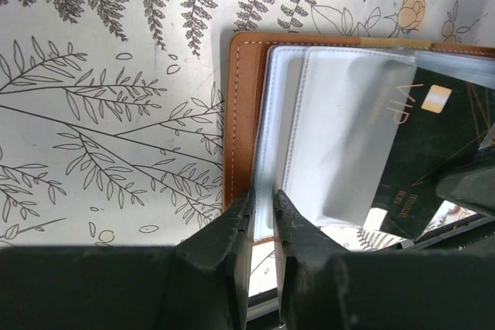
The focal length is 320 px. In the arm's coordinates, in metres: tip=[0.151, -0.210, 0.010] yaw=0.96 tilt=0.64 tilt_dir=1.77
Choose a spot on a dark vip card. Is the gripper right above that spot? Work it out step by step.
Dark vip card: at (446, 115)
Where the gripper would land: (260, 194)
Error right in the picture ≈ 0.075 m
Error up in the picture ≈ 0.038 m
Picture right, in the arm's axes = (cos(yaw), sin(yaw)) = (cos(0.96), sin(0.96)) = (0.574, 0.819)
Picture up, in the arm's axes = (-sin(yaw), cos(yaw)) = (-0.819, 0.574)
Move = error right × picture right + error up × picture up = 0.075 × (0.574, 0.819) + 0.038 × (-0.819, 0.574) = (0.012, 0.083) m
New position = tip + move = (0.151, -0.210) + (0.012, 0.083) = (0.163, -0.127) m
Distance to move = √(0.012² + 0.083²) = 0.084 m
Lined up (within 0.02 m)? 0.084 ≥ 0.02, so no
